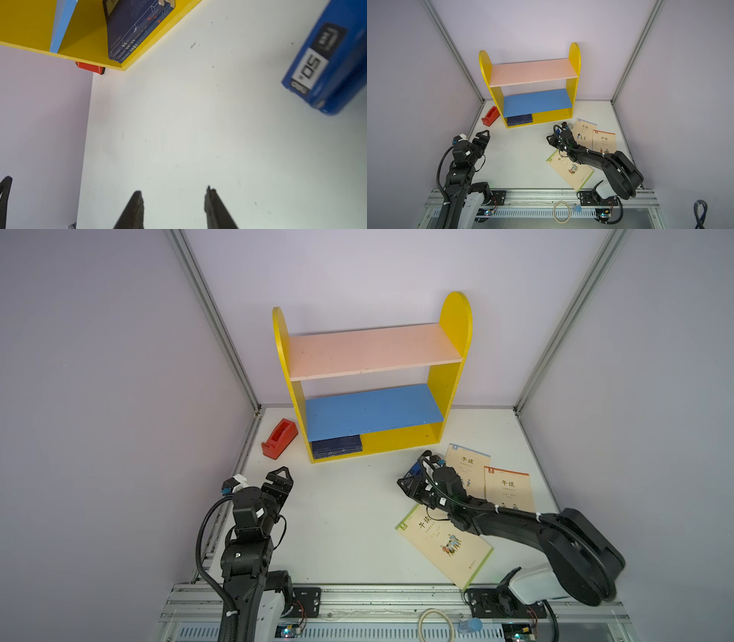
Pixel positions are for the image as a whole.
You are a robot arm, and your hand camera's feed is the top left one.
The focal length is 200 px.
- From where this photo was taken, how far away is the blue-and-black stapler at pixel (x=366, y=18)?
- About 9.7 centimetres.
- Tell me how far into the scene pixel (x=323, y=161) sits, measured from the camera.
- Close to 14.4 centimetres.
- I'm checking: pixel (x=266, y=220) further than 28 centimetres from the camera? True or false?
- false
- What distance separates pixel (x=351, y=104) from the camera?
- The camera is 13.2 centimetres from pixel (x=351, y=104).
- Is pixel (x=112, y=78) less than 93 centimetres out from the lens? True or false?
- true
